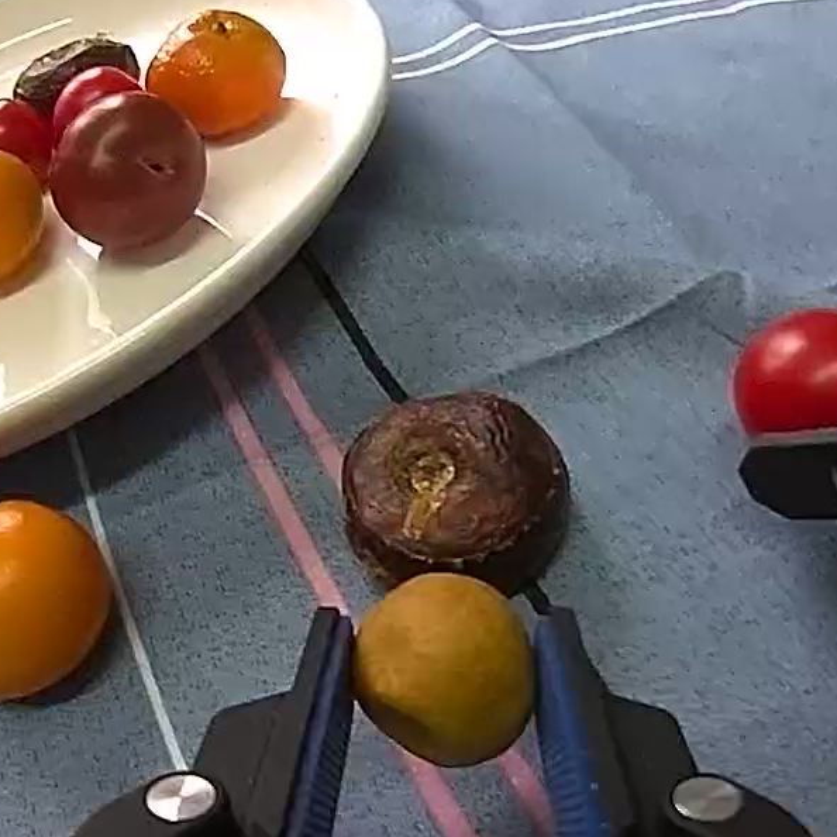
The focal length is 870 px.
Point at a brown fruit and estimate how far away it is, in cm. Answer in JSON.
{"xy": [457, 491], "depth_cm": 15.0}
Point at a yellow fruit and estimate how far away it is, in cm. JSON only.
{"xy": [443, 667], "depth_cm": 11.0}
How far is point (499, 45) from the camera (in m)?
0.277
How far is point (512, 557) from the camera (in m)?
0.147
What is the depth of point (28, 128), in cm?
23.1
